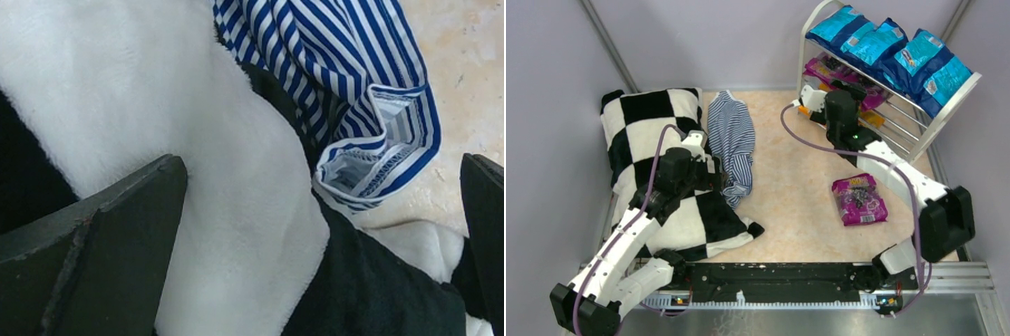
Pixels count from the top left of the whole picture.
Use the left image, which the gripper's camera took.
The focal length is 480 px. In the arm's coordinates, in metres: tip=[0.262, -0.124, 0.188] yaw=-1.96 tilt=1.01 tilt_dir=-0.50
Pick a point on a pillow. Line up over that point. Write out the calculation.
Pillow: pixel (98, 72)
Going straight down, the gripper lands at: (301, 168)
Gap right in the picture: about -0.067 m
Gap up in the picture: about 0.027 m
Picture right, in the arm's axes = (cos(yaw), sin(yaw)) = (cos(-1.96), sin(-1.96)) = (-0.379, -0.925)
Picture up, in the arm's axes = (-sin(yaw), cos(yaw)) = (0.925, -0.379)
Move = gap right * picture right + gap up * picture up = -0.067 * (-0.379, -0.925) + 0.027 * (0.925, -0.379) = (0.050, 0.052) m
Target = tip + move = (0.262, -0.124) + (0.050, 0.052) = (0.312, -0.072) m
Distance to move = sqrt(0.050^2 + 0.052^2) = 0.072 m
Lined up before the move (within 0.02 m)? 0.072 >= 0.02, so no
